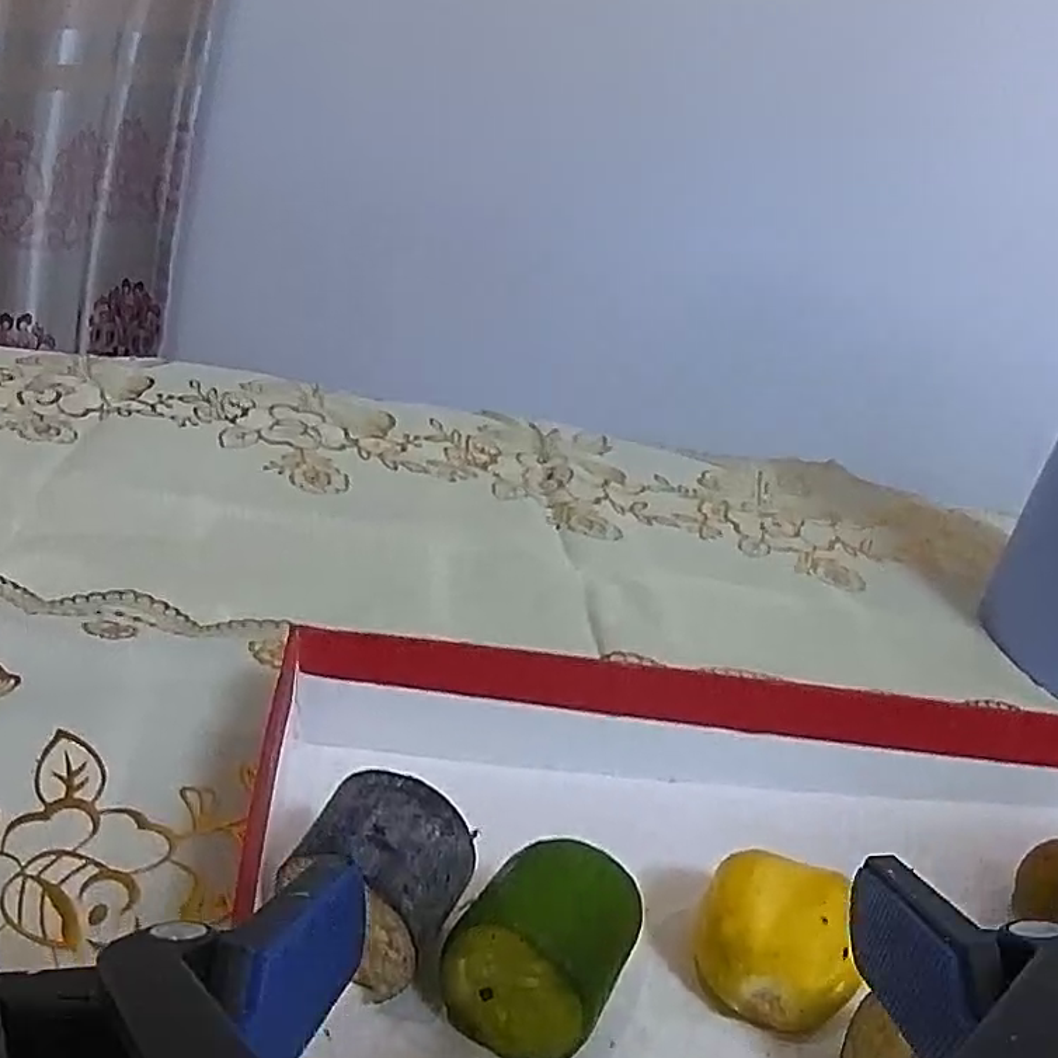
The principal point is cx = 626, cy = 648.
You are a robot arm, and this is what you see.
Prompt: Where is the green chunk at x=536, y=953 located with respect to the camera? Answer as x, y, z in centimeters, with axes x forward, y left, z up.
Response: 19.0, 1.4, -6.2

